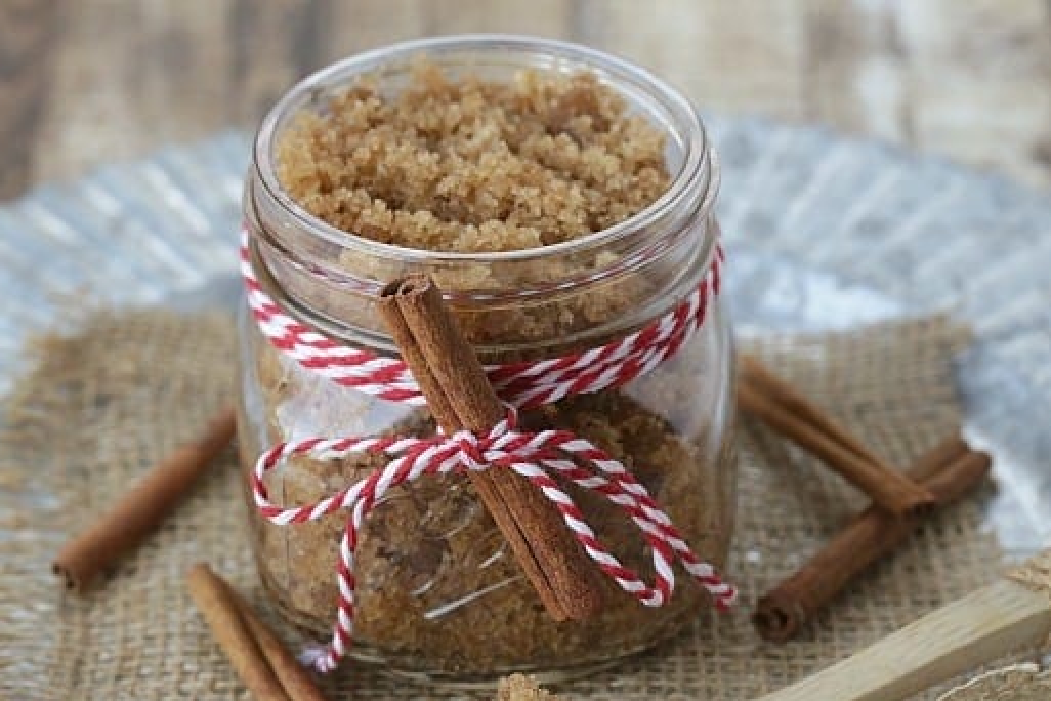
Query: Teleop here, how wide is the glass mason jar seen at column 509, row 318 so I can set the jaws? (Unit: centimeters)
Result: The glass mason jar seen at column 509, row 318: about 8.5 centimeters.
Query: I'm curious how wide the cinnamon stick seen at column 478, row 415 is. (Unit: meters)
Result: Close to 0.010 meters.
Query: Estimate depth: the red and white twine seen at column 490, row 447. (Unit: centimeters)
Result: 44.6 centimeters.
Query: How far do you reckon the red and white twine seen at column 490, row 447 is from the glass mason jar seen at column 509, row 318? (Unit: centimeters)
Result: It comes to 2.2 centimeters.
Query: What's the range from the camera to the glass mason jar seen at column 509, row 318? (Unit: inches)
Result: It's roughly 17.6 inches from the lens.
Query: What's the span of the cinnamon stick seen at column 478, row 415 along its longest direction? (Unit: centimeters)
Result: Best guess, 6.3 centimeters.
